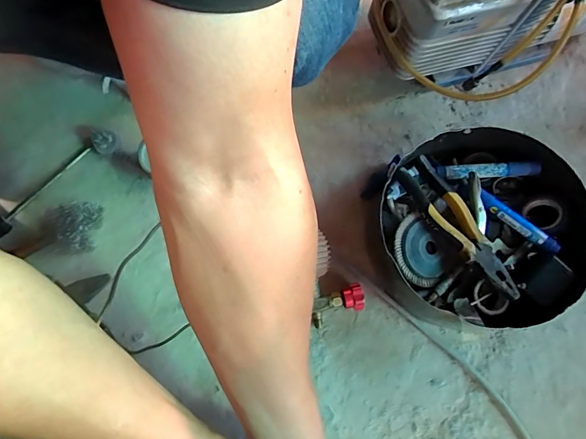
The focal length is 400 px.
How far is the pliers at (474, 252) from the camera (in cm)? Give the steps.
Opposite edges: (431, 205), (517, 299)
Actual span across the line of sight ~ 15.1 cm
Apparent span = sqrt((517 - 431)**2 + (299 - 205)**2) = 127 px
Distance = focal length * actual span / apparent span = 400 * 15.1 / 127 = 47.6 cm
